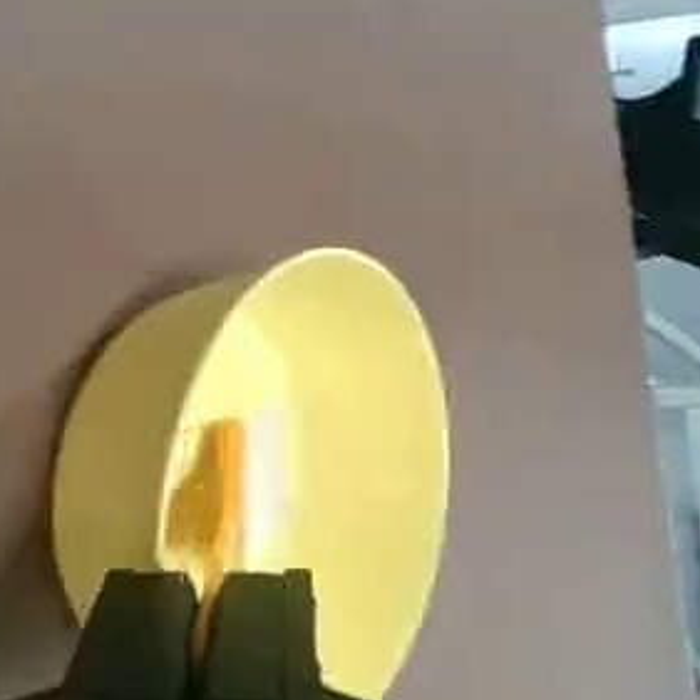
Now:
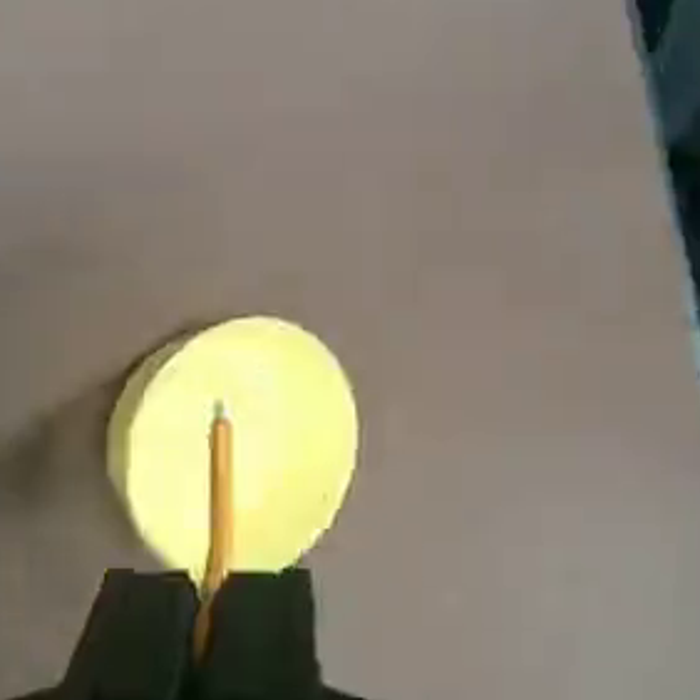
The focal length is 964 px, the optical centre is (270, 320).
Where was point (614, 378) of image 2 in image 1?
[584, 315]
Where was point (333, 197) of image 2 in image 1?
[329, 54]
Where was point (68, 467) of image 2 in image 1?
out of view
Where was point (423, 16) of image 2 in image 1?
out of view
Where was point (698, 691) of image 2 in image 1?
[650, 669]
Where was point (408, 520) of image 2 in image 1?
hidden
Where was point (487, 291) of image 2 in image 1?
[484, 207]
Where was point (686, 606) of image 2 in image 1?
[640, 577]
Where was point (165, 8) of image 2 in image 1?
out of view
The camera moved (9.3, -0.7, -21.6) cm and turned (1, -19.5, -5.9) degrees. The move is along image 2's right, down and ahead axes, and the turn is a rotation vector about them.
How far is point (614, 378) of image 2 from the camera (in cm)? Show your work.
Same point in image 1: (584, 315)
Lens distortion: small
With the camera's turn undone = (584, 315) rotated by (-1, 19.5, 5.9) degrees = (1008, 391)
Disparity in x = 1008 - 614 = 394 px
Pixels from centre = 1008 - 270 = 738 px
Depth = (focal length × move right - pixels from centre × move ahead) / disparity = (964 × 9.3 - 738 × (-21.6)) / 394 = (8965.2 - (-15940.8)) / 394 = 24906 / 394 = 63.2 cm
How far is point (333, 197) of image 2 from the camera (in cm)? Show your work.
Same point in image 1: (329, 54)
Lens distortion: small
With the camera's turn undone = (329, 54) rotated by (-1, 19.5, 5.9) degrees = (707, 75)
Disparity in x = 707 - 333 = 374 px
Pixels from centre = 707 - 270 = 437 px
Depth = (focal length × move right - pixels from centre × move ahead) / disparity = (964 × 9.3 - 437 × (-21.6)) / 374 = (8965.2 - (-9439.2)) / 374 = 18404.4 / 374 = 49.2 cm
